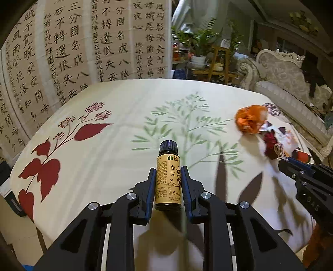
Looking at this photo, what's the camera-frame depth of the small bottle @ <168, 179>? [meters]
around 0.103 meters
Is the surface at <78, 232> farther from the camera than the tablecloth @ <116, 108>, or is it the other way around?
the tablecloth @ <116, 108>
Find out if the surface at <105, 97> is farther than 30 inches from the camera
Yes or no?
no
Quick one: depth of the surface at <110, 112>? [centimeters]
around 27.0 centimeters
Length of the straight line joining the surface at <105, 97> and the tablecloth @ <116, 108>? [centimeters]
around 9.5 centimeters
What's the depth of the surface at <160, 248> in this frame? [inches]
around 3.7 inches
